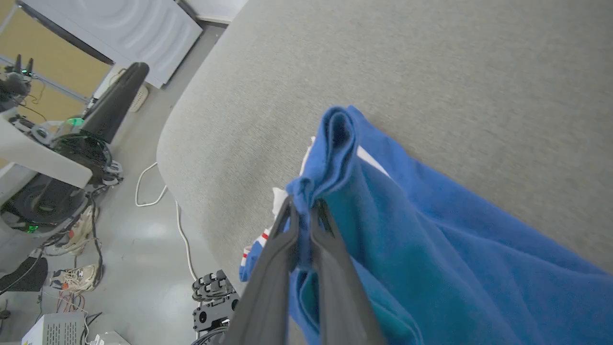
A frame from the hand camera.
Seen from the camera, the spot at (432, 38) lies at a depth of 0.235 meters.
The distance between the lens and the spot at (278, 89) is 0.313 meters.
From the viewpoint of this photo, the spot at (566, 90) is 0.166 meters away.
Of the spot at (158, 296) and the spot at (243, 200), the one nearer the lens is the spot at (243, 200).
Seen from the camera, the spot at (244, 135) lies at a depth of 0.321 meters.
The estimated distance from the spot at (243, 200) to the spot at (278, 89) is 0.153 meters.
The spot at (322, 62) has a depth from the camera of 0.293 meters.
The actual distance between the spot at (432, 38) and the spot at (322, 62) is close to 0.122 meters.
